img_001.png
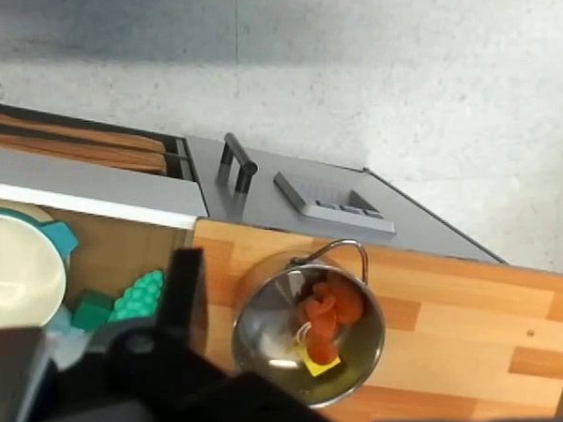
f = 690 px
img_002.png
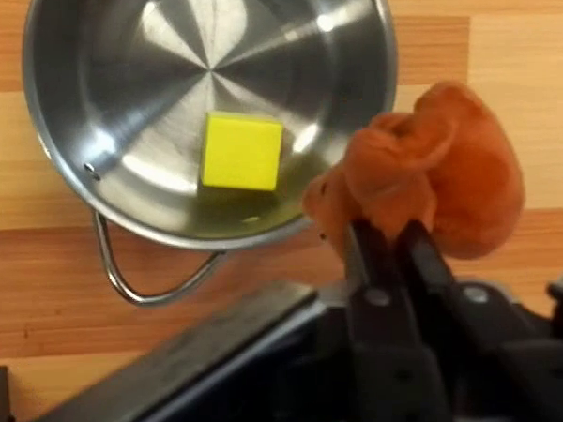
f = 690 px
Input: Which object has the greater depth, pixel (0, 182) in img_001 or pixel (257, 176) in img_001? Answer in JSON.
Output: {"result": "pixel (257, 176) in img_001"}
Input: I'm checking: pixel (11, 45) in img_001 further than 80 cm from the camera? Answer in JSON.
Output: {"result": true}
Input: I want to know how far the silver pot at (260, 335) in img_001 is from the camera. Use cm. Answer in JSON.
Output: {"result_cm": 63.4}
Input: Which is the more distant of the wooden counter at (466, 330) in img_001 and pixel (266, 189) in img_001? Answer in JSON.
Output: {"result": "pixel (266, 189) in img_001"}
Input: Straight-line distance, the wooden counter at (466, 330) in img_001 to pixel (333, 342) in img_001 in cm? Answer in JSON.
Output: {"result_cm": 14.2}
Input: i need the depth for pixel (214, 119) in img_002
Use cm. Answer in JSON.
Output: {"result_cm": 27.7}
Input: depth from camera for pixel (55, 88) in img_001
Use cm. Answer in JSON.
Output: {"result_cm": 110.1}
